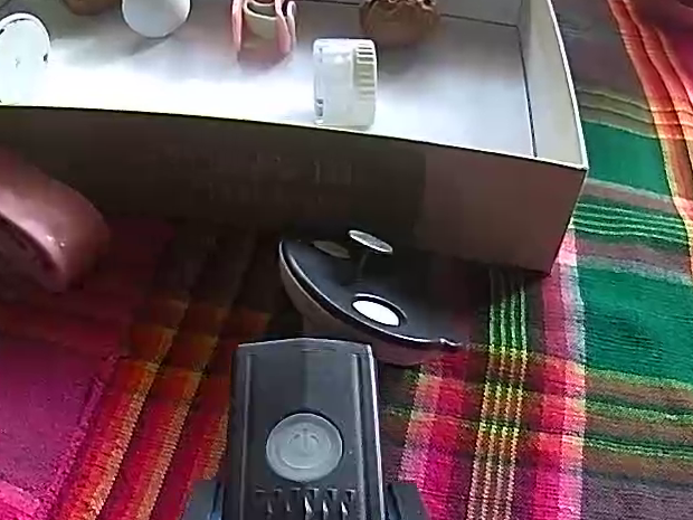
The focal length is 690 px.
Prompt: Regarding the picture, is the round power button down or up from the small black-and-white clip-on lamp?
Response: down

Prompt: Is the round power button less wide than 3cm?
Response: Yes.

